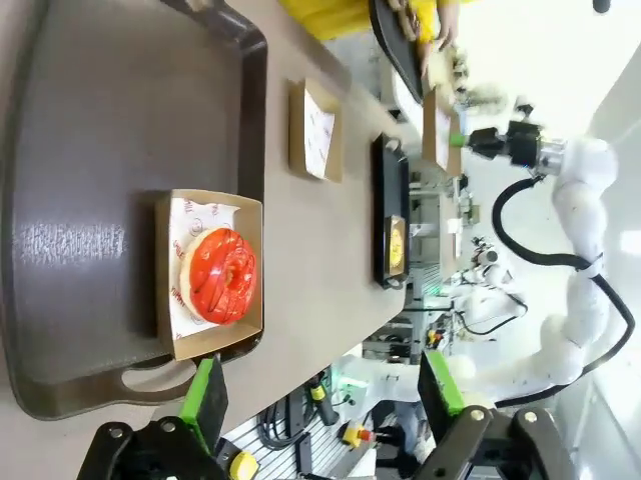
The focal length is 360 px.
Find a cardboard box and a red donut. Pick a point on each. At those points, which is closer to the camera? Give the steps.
Cardboard box: at (439, 115), depth ≈ 58.5 cm
Red donut: at (218, 267), depth ≈ 32.1 cm
Comparison: 32.1 < 58.5
Answer: red donut
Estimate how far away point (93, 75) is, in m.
0.23
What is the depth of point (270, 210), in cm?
47.3
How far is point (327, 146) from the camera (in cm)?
61.0
